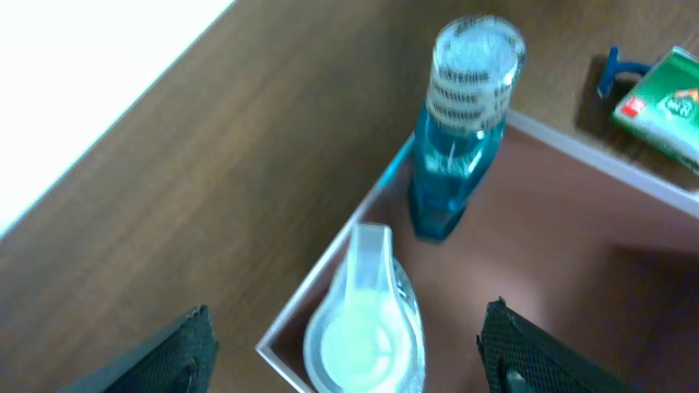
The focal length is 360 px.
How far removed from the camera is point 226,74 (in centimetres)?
36.6

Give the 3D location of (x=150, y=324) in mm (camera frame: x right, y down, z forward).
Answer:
(-169, 108, 297)

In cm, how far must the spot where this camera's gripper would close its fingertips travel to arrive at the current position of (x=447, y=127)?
8.8

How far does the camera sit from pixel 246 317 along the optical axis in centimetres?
28.5

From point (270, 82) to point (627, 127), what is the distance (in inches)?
12.17

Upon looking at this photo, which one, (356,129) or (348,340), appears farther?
(356,129)

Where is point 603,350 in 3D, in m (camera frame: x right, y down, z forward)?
(0.171, 0.104, 0.237)

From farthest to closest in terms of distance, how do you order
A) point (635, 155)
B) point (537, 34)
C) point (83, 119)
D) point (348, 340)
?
1. point (83, 119)
2. point (537, 34)
3. point (635, 155)
4. point (348, 340)

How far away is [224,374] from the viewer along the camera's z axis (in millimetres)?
274

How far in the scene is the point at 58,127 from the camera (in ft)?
1.093

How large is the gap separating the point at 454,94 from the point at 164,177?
1.001ft

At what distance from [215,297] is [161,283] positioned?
0.179 ft

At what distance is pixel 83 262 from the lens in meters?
0.326

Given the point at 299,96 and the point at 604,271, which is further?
the point at 299,96

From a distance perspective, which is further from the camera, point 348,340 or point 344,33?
point 344,33

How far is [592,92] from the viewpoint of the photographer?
0.294 metres

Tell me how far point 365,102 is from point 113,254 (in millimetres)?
271

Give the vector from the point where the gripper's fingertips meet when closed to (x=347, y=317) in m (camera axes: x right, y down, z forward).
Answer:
(0.000, 0.004, 0.015)

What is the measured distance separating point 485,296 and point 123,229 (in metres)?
0.321

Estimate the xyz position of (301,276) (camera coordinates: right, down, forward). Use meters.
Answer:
(-0.039, 0.065, 0.288)

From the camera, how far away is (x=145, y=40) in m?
0.349

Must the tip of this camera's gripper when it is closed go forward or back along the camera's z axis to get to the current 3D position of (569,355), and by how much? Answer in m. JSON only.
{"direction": "back", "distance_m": 0.030}

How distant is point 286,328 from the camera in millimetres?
199

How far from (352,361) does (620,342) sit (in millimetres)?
228

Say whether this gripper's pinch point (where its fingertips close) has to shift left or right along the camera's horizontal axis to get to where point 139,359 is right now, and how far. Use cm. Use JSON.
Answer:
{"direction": "left", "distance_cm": 3.8}

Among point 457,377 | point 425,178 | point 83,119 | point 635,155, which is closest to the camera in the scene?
point 425,178

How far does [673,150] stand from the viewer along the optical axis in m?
0.254
